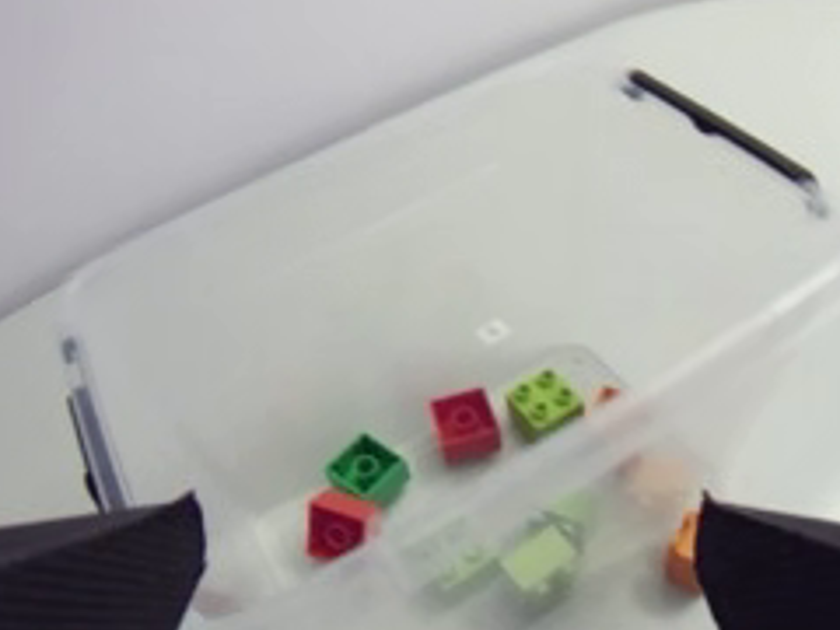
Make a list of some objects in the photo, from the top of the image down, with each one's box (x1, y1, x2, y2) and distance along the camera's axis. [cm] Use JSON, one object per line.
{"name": "lime green toy brick", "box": [508, 368, 584, 441], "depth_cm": 42.2}
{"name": "lime green toy brick", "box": [326, 434, 410, 508], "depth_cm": 41.5}
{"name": "orange toy brick", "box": [620, 452, 696, 511], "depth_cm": 31.5}
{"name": "green toy brick", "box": [406, 522, 497, 602], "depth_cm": 21.5}
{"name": "lime green toy brick", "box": [497, 525, 581, 602], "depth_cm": 31.0}

